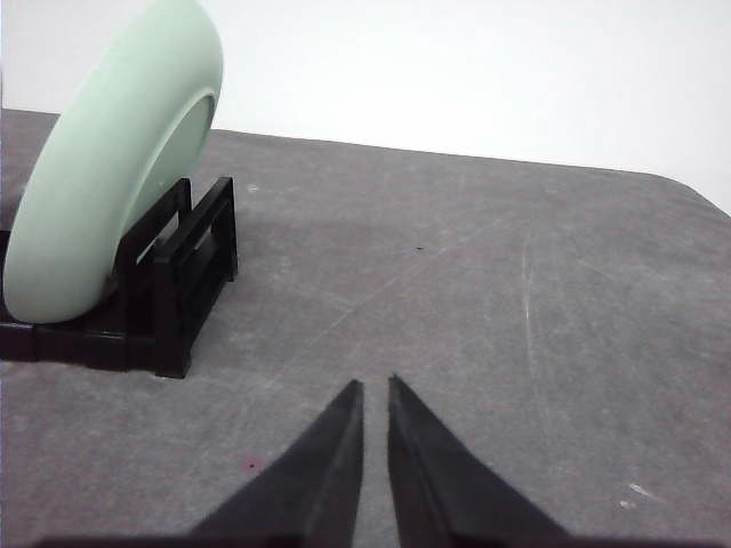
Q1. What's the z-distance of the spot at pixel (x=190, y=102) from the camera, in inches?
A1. Maybe 10.1 in.

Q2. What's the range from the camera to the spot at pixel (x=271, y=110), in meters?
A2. It's roughly 0.689 m from the lens.

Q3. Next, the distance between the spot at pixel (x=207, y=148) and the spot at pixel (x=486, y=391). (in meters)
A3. Around 0.471 m.

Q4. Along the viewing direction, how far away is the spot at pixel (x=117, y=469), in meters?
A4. About 0.241 m.

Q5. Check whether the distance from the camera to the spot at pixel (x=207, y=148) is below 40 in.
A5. yes

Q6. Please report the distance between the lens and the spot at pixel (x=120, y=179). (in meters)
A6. That's 0.227 m.

